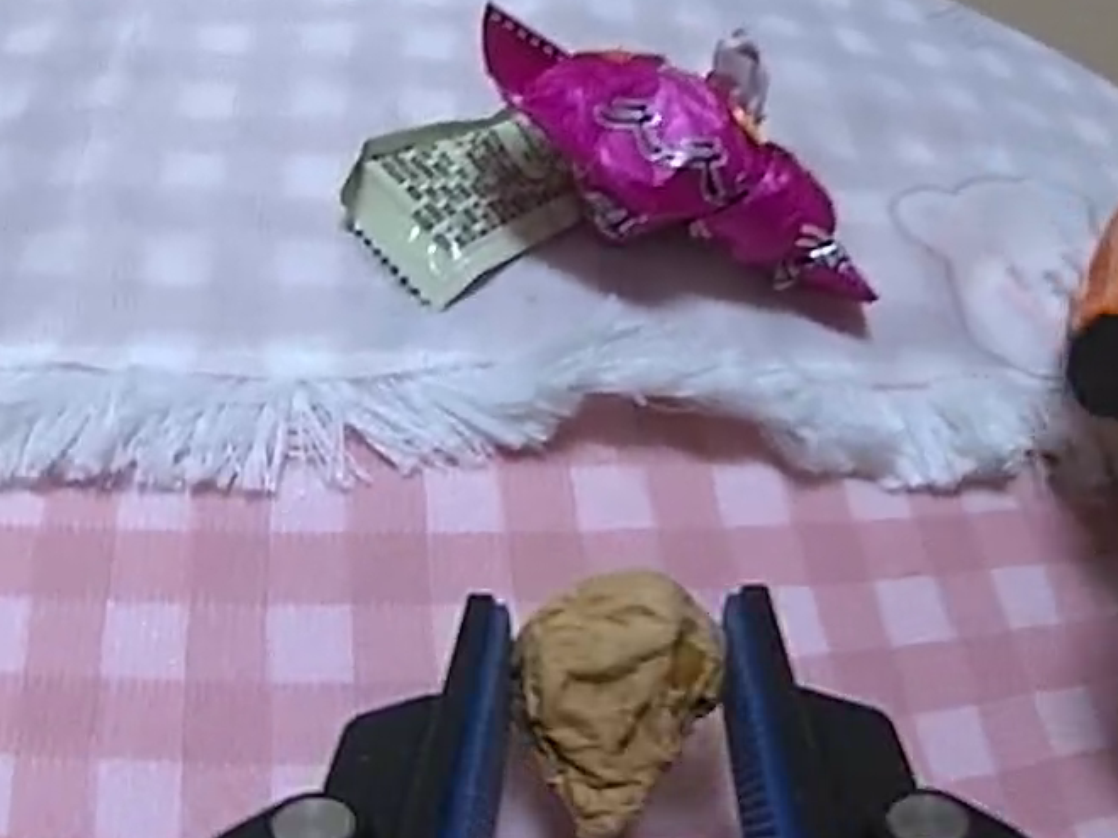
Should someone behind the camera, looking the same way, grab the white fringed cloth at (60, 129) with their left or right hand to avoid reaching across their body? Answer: Left
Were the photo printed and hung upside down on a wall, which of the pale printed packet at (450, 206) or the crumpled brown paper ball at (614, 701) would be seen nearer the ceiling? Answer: The crumpled brown paper ball
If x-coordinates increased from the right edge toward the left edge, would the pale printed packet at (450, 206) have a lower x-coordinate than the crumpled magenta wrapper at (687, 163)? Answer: No
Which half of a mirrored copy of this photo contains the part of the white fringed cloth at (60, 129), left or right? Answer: Right
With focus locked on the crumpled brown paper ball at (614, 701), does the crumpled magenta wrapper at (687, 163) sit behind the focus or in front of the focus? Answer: Behind the focus
